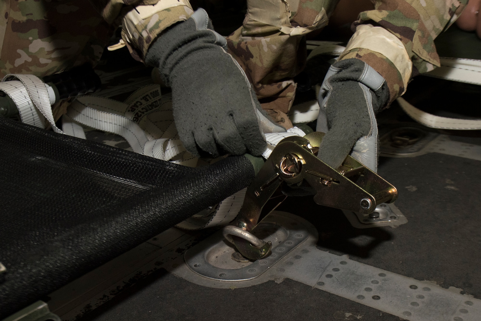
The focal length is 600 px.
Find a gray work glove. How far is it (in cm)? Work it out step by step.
Position in the image: (209, 91)
Opposite edges: (173, 26), (243, 153)
Apparent size = √((243 − 173)² + (153 − 26)²) = 145 px
Actual size ≈ 18.0 cm
Distance = focal length × actual size / apparent size = 600 × 18.0 / 145 = 74.5 cm
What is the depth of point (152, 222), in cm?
63.9
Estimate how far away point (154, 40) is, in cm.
78.2
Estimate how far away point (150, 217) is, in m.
0.638
